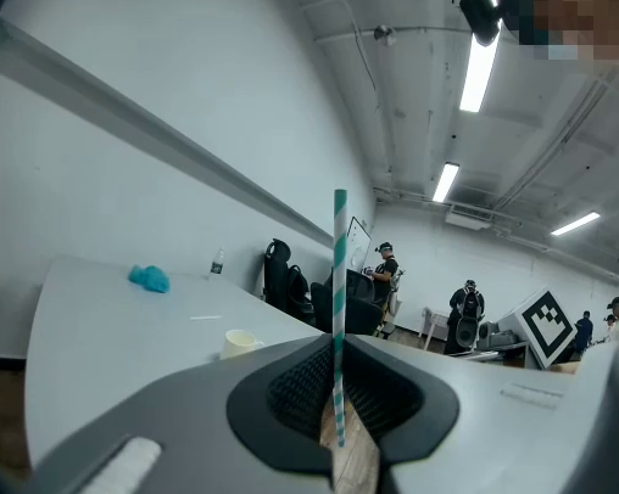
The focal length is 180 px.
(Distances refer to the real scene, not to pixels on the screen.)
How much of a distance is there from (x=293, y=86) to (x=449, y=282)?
4.796 meters

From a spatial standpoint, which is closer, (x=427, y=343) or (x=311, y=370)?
(x=311, y=370)

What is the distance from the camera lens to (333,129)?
2.050 metres

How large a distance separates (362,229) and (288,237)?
1173mm

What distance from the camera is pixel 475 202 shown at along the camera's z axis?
10.509 feet

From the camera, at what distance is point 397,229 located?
4.375 m

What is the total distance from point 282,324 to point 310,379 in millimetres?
817

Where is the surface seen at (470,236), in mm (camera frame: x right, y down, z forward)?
(4015, -282, 3571)

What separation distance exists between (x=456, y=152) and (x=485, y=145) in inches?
20.01

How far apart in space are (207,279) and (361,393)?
125.3cm

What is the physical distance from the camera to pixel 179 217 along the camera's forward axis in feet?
3.508

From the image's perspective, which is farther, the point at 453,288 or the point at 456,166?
the point at 453,288

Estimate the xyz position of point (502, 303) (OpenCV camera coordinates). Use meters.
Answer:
(4.657, 1.404, 2.933)

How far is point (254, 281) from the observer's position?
1.800 m

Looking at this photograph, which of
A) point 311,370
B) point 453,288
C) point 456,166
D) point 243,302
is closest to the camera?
point 311,370

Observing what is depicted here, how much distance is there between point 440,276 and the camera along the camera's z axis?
374.7cm

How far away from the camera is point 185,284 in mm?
892

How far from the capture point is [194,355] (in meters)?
0.415

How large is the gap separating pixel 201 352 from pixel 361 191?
355.1 cm

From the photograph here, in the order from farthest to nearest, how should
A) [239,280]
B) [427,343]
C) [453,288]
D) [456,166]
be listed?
[453,288], [427,343], [456,166], [239,280]

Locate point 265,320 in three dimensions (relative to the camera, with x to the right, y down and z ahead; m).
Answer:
(-0.209, 0.337, 0.810)

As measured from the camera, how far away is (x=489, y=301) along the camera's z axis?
3115 millimetres
